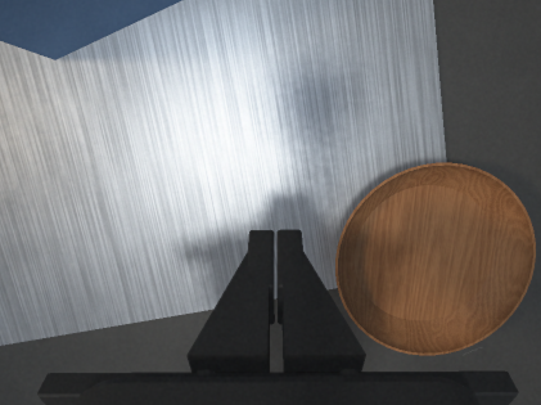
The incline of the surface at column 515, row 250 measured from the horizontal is 46°.
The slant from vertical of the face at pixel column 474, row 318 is 47°.
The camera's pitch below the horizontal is 79°.
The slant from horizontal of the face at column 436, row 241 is 0°.
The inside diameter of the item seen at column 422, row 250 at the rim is 4 inches.
